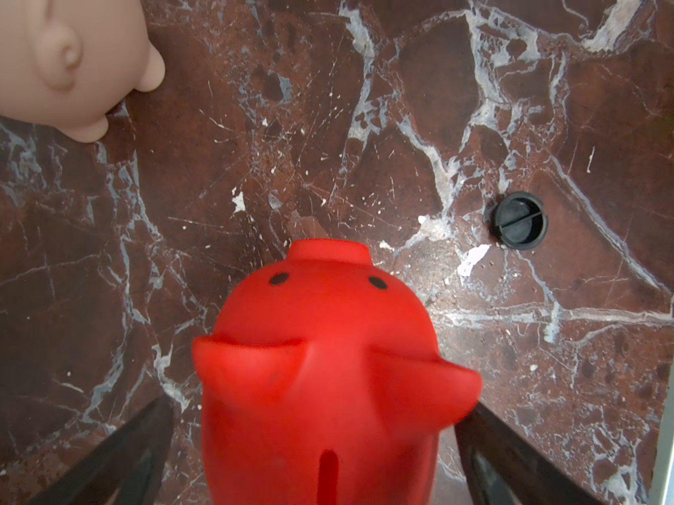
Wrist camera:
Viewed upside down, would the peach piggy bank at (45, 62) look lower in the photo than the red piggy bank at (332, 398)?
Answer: yes
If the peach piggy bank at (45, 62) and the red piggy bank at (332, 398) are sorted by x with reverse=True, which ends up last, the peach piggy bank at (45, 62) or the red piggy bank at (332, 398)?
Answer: the peach piggy bank
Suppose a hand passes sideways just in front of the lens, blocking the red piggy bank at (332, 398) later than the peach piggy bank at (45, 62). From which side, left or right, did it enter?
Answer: left
